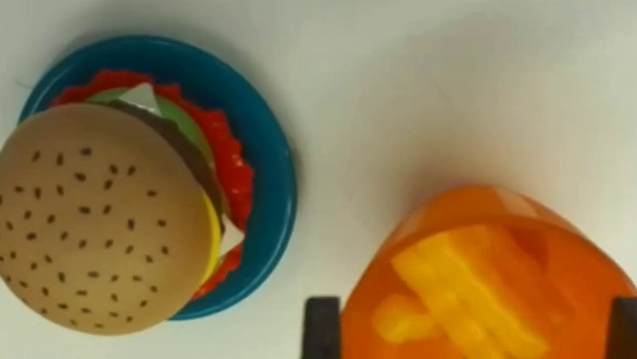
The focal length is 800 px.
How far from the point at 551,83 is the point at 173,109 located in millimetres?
118

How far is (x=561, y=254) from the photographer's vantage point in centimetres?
22.5

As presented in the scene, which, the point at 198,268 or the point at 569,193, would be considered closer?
the point at 198,268

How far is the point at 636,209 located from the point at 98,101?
173 mm

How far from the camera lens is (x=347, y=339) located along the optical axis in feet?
0.687

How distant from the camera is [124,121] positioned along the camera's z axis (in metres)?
0.217

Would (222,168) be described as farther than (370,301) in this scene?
Yes

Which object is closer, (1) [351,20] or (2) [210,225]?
(2) [210,225]

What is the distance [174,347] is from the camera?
296 millimetres

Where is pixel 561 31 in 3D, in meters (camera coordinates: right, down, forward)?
(0.074, -0.045, 0.248)

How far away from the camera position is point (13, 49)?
270 millimetres

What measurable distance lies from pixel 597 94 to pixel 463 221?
8.0cm

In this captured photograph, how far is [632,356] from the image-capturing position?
0.150 m

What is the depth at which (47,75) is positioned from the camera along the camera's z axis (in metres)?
0.260

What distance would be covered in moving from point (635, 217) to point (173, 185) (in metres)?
0.151

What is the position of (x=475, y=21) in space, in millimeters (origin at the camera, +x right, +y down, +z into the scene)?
(48, -48, 250)

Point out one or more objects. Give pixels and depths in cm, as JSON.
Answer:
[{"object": "toy burger", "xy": [101, 217], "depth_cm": 21.0}]

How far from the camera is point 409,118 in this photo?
26.1 centimetres
